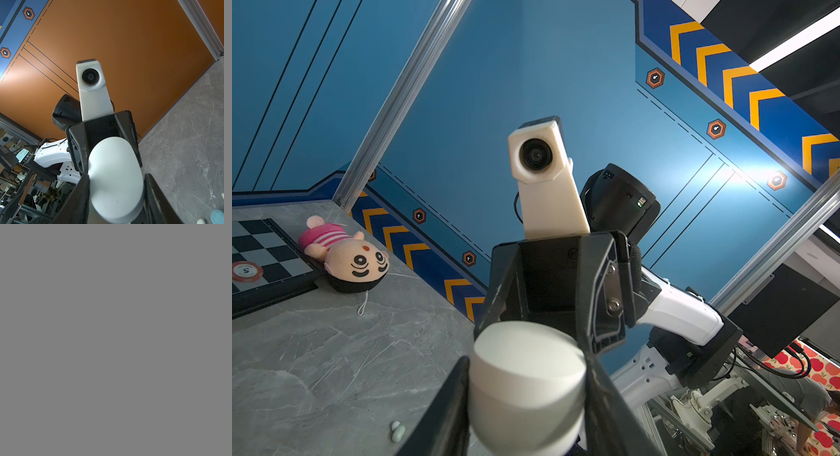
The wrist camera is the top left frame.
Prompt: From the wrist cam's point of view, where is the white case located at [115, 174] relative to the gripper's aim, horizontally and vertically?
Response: Approximately 0.0 centimeters left and 1.0 centimeters up.

